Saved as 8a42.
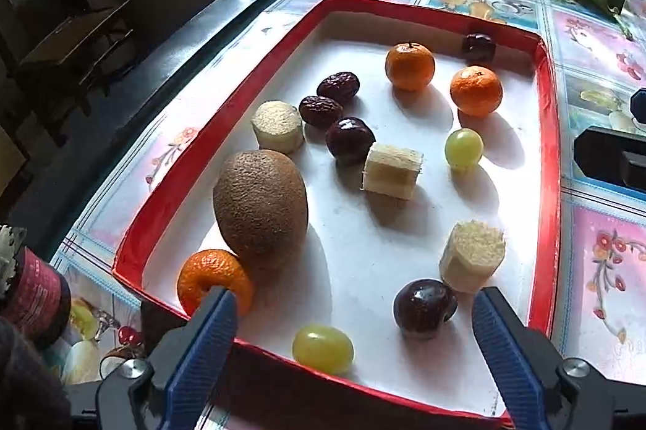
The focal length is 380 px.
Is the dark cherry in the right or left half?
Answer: right
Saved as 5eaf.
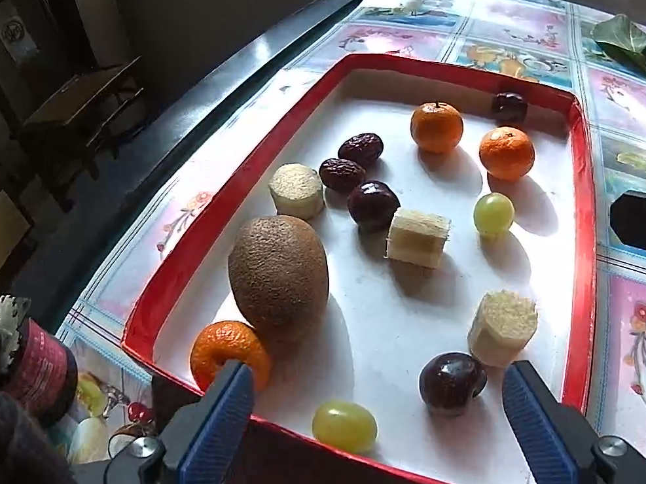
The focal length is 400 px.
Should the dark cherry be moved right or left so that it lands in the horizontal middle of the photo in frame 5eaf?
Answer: left
